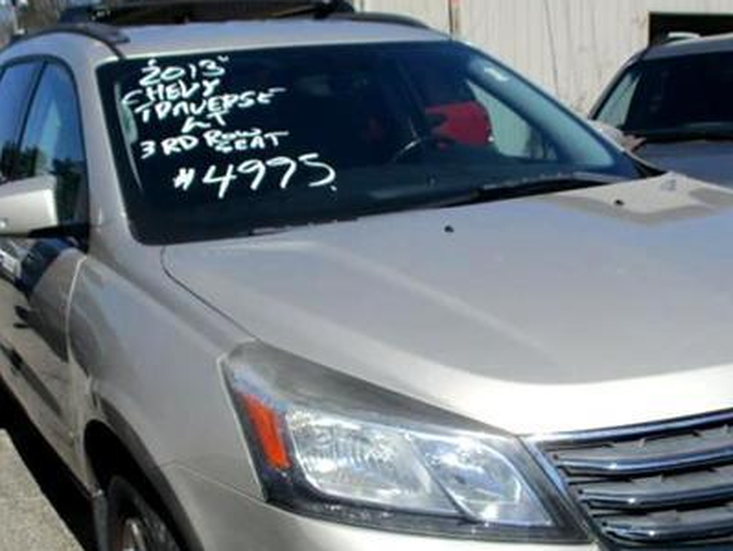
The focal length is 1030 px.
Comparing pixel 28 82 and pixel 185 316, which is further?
pixel 28 82

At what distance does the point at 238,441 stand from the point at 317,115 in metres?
1.47

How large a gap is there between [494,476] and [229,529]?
526 mm

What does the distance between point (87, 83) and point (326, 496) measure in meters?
1.80

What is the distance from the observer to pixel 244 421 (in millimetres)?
1940

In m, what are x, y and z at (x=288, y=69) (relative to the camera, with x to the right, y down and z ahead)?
(-0.25, -0.65, 3.28)

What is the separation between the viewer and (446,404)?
183 centimetres

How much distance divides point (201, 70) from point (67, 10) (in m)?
1.38

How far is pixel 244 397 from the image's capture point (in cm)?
196

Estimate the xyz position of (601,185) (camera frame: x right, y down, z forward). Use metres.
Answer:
(0.69, -0.27, 3.06)

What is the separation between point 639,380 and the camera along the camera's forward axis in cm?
183

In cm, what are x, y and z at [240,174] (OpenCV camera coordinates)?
(-35, -28, 290)

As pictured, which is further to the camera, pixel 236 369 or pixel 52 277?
pixel 52 277

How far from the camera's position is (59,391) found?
10.0 ft

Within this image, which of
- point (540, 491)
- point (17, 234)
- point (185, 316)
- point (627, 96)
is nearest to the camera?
point (540, 491)

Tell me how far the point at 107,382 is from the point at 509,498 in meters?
1.12

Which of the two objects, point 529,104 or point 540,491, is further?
point 529,104

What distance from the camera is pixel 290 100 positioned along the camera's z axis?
3.18 meters

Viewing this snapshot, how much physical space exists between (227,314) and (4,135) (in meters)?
2.46

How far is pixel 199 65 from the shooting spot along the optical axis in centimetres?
321

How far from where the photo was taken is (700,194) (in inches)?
119

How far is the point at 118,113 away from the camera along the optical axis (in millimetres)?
3001

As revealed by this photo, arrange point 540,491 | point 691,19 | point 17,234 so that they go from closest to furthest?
point 540,491 < point 17,234 < point 691,19
